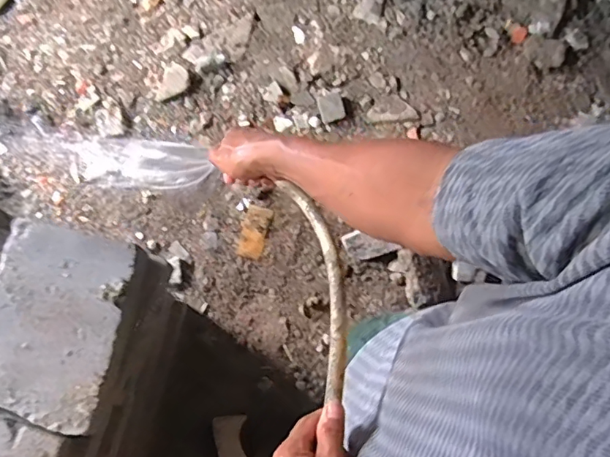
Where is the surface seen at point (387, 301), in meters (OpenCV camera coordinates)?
(0.203, 0.186, 1.305)

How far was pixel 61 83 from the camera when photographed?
4.590 ft

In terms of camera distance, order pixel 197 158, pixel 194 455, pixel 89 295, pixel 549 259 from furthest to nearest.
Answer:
1. pixel 194 455
2. pixel 89 295
3. pixel 197 158
4. pixel 549 259

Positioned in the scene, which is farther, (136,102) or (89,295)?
(136,102)

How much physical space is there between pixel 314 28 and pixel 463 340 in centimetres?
129.3

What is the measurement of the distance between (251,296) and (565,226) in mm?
1089

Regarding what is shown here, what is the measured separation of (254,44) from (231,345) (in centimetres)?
81.8

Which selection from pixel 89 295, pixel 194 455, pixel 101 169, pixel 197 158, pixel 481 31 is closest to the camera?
pixel 197 158

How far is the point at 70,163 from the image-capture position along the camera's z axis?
4.421 ft

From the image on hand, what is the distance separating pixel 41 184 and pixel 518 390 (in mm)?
1347

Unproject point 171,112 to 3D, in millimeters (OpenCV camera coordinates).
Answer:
(-359, -305, 1395)

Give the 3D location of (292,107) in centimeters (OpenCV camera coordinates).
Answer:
(-3.6, -32.3, 142.5)

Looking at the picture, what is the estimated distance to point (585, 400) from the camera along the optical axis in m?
0.211

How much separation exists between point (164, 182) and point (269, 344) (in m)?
0.671

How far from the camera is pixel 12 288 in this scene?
2.521ft

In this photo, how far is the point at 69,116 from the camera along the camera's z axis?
138.0cm

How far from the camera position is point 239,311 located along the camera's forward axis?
1.288m

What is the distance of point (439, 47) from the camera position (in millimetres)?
1467

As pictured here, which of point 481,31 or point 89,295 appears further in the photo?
point 481,31

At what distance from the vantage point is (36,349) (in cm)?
75.4

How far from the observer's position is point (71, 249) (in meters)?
0.788

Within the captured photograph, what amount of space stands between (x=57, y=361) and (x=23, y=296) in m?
0.111

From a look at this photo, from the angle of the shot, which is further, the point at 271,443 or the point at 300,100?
the point at 300,100
